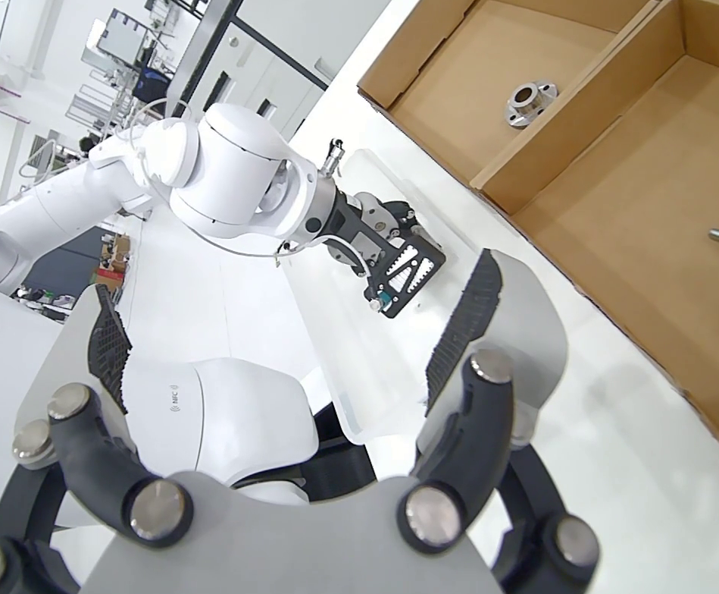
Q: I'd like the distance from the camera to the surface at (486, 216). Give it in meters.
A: I'd estimate 0.426 meters.
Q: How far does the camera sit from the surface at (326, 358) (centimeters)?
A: Estimated at 43.4 centimeters.
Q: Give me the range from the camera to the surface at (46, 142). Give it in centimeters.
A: About 433.8 centimeters.
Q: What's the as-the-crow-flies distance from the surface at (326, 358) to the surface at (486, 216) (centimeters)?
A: It comes to 24.6 centimeters.
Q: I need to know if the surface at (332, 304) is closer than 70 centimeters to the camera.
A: yes
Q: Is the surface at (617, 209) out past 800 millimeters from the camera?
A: no
